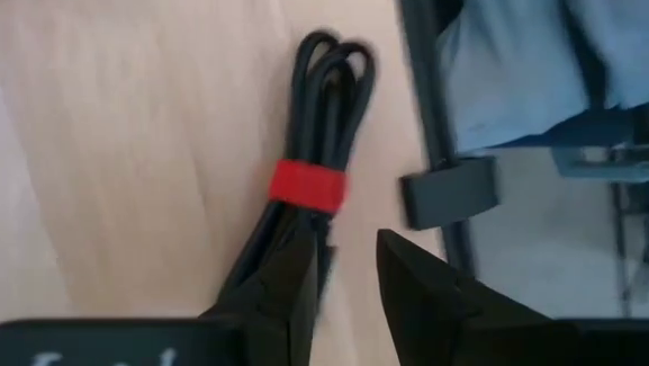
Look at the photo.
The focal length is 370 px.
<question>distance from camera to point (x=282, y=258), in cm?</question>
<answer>8.4 cm.</answer>
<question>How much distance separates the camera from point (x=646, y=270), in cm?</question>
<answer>121.0 cm.</answer>
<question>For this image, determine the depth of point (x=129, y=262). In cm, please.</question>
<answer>12.2 cm.</answer>
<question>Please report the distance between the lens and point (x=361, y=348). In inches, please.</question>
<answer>6.6 in.</answer>
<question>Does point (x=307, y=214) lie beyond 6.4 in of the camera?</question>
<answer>No.</answer>
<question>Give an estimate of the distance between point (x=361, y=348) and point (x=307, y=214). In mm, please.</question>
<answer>79 mm.</answer>
